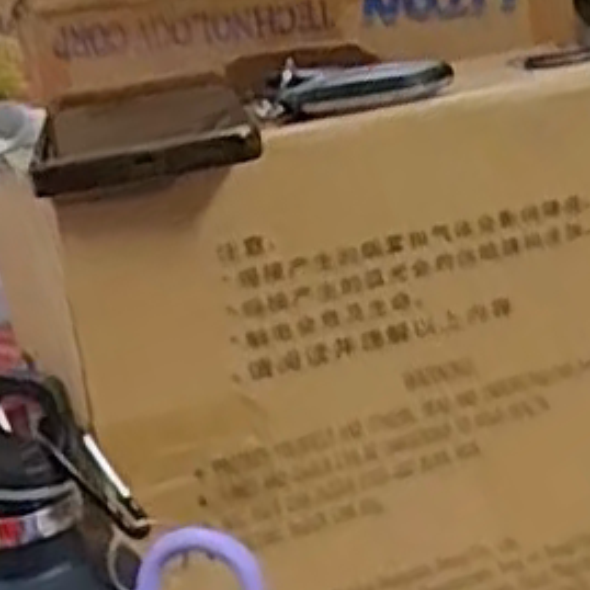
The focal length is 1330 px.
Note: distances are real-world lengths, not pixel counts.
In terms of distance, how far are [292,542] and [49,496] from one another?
148mm

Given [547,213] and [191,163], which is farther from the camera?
[547,213]

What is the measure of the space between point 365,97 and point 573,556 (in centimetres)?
21.9

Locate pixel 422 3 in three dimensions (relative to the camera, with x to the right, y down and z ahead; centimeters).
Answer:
(7.2, -16.5, 74.8)

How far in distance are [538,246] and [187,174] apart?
16.0 cm

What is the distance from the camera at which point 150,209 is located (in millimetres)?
472

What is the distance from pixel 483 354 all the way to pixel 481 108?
0.327 feet

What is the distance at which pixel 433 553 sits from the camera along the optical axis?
554 mm

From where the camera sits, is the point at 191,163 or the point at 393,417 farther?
the point at 393,417

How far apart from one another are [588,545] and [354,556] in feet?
0.37

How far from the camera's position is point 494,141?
0.52m

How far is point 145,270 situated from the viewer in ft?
1.58

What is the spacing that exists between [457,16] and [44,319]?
1.022ft

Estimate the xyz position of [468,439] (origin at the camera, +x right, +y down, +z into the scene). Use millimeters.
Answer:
(71, 59, 550)

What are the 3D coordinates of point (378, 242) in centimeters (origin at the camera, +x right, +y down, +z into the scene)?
(3.2, -2.0, 51.4)

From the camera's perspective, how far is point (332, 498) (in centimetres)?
53.0

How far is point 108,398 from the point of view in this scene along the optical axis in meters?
0.49

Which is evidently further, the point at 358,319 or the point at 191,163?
the point at 358,319

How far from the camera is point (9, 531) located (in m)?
0.41

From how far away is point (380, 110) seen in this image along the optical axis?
0.52 meters

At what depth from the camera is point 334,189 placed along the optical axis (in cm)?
50.0
